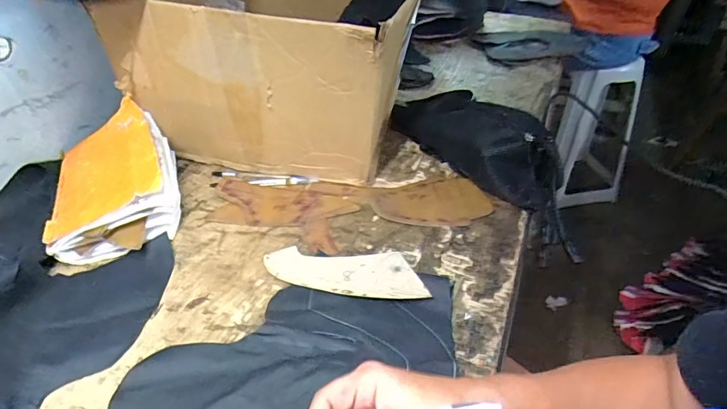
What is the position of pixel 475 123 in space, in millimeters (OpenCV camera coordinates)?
(166, -119, 657)

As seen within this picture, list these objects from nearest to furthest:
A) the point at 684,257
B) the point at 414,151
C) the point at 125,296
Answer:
1. the point at 125,296
2. the point at 414,151
3. the point at 684,257

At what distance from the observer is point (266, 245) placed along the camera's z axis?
1.782 ft

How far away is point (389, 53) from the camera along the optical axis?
522mm

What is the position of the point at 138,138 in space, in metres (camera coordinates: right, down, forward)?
(-0.291, -0.085, 0.576)

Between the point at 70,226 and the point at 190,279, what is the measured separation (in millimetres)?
148

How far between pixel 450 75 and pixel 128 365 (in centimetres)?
79.8

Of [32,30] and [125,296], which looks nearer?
[125,296]

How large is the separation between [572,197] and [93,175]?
5.409 feet

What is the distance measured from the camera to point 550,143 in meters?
0.601

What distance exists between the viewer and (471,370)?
419mm

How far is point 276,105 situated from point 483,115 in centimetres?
30.5

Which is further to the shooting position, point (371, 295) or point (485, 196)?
point (485, 196)

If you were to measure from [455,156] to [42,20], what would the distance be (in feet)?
1.885

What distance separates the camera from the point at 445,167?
0.682 metres

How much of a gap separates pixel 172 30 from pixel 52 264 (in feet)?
0.983

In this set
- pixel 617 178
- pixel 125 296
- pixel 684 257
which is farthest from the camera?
pixel 617 178

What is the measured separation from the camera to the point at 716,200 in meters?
1.682

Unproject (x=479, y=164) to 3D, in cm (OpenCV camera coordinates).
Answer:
(16.4, -5.7, 63.0)

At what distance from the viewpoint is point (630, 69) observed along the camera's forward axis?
147.7cm

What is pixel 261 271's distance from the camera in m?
0.509

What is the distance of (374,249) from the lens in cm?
54.2

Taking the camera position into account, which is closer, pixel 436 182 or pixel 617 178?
pixel 436 182
